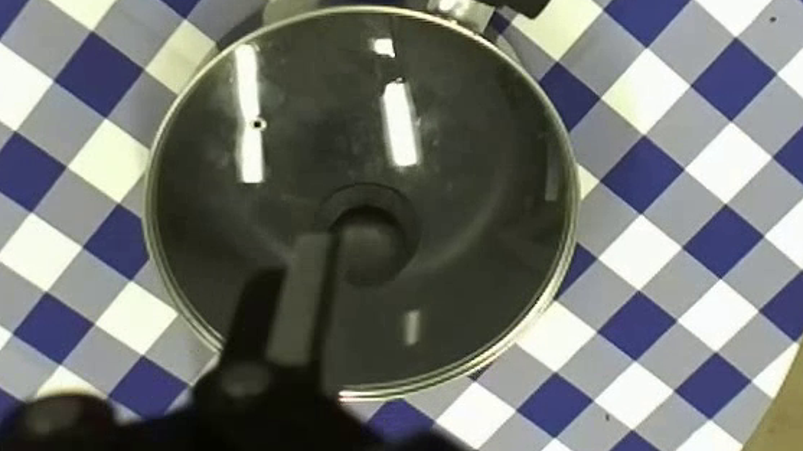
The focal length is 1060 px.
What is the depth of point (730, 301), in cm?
75.9
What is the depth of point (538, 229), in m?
0.64
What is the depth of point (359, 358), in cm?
68.1
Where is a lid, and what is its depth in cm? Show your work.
Location: (362, 127)
Edge pixels: (170, 113), (561, 276)
Size in the image = √((561 - 170)² + (276 - 113)²) = 424 px
True size ≈ 24.5 cm
Depth = focal length × true size / size in the image = 1060 × 24.5 / 424 = 61.2 cm
